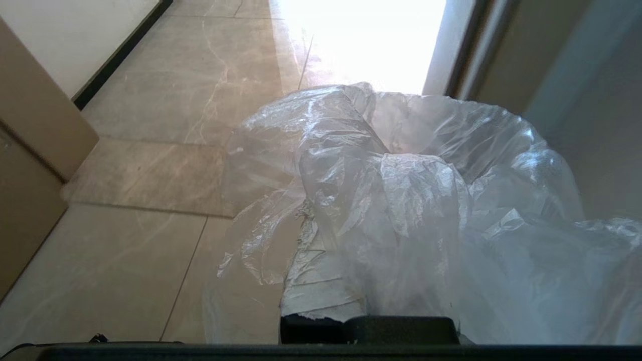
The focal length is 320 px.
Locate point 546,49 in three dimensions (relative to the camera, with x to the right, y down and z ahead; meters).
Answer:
(0.283, -0.167, 0.405)

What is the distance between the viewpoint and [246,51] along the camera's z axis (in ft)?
4.45

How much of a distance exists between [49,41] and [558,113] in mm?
1388

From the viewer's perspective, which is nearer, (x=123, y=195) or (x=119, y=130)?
(x=123, y=195)

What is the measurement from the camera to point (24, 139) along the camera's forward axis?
0.81 meters

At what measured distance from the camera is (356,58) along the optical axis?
51.38 inches

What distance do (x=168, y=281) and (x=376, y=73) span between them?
98.7 cm

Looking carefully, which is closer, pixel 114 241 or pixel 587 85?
pixel 587 85

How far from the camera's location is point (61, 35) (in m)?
1.08

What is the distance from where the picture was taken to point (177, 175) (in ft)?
3.17

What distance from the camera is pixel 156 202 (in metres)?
0.91

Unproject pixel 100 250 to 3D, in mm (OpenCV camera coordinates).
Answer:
(-564, 175, 827)

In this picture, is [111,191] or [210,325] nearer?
[210,325]

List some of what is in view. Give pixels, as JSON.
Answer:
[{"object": "trash bag", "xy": [416, 200]}]

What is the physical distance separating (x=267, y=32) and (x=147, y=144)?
0.74 meters

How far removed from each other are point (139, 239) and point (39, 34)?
747 mm

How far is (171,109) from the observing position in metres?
1.15

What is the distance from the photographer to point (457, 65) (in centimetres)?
51.3
